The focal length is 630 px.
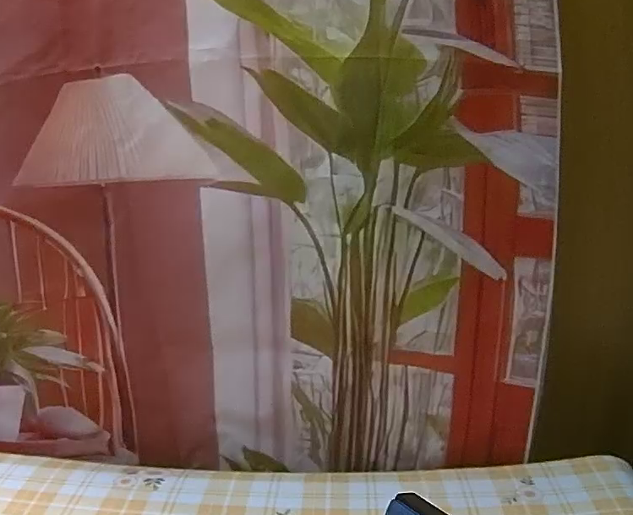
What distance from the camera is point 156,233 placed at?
0.70 m

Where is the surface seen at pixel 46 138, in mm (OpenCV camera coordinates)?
(-302, -144, 671)

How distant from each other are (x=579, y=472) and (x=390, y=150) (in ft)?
1.38

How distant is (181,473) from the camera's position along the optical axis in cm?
68.2

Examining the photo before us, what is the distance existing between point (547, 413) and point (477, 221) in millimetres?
256

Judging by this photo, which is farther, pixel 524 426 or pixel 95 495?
pixel 524 426

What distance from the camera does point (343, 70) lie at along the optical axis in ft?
2.11

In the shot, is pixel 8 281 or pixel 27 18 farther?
pixel 8 281

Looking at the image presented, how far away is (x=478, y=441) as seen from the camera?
0.73 meters

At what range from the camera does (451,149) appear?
2.154ft

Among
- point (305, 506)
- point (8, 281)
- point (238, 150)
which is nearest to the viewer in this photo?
point (305, 506)

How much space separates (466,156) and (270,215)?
0.22 metres

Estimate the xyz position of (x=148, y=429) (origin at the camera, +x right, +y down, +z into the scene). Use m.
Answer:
(-0.215, 0.220, 0.773)

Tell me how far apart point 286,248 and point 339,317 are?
9.8 centimetres

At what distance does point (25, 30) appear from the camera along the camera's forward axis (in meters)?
0.64

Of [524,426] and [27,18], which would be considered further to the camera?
[524,426]

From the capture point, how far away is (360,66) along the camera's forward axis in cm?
64.0

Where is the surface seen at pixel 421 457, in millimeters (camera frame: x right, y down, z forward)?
(134, 238, 740)

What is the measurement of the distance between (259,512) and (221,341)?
0.694 ft

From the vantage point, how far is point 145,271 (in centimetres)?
71.0

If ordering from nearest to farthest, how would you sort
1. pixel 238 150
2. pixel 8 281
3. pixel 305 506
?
1. pixel 305 506
2. pixel 238 150
3. pixel 8 281

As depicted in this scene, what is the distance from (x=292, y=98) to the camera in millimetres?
653

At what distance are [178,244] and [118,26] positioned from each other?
0.26 meters
